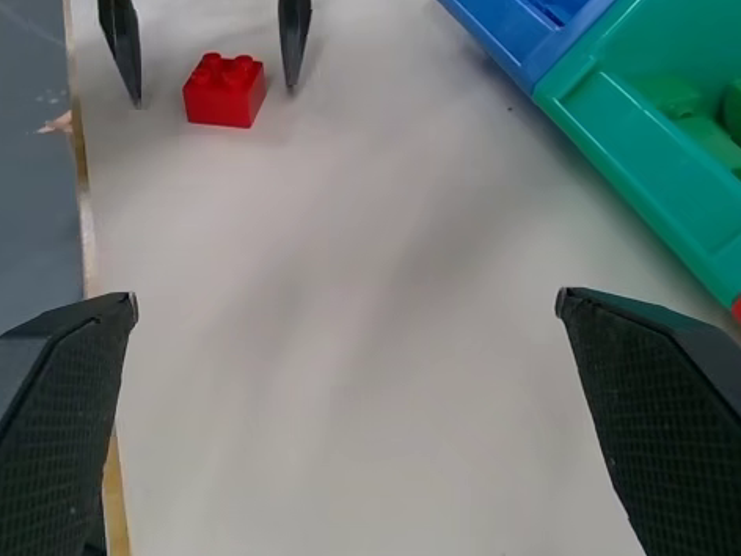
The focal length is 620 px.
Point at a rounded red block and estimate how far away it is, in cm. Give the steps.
Position in the image: (226, 88)
Opposite edges: (184, 85), (264, 93)
Span in the image = sqrt((264 - 184)^2 + (93 - 85)^2) = 80 px
Real span ≈ 3.7 cm
Depth = focal length * real span / span in the image = 620 * 3.7 / 80 = 28.7 cm
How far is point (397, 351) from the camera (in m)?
0.210
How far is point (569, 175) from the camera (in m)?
0.266
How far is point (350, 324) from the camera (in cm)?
21.9
